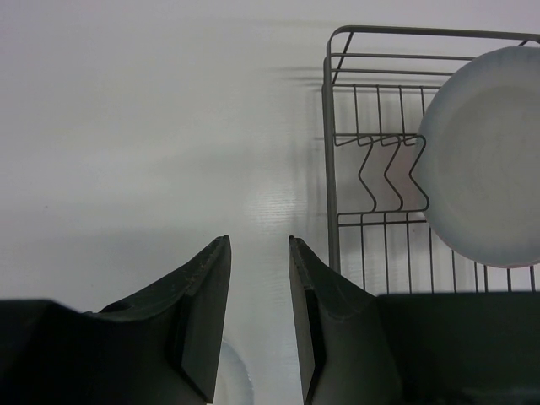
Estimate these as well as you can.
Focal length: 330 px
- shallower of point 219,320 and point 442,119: Point 219,320
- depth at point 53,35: 38 cm
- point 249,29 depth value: 41 cm
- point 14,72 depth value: 37 cm
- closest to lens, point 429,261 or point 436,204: Point 436,204
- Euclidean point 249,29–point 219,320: 39 cm
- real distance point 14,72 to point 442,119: 47 cm
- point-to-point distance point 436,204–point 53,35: 47 cm
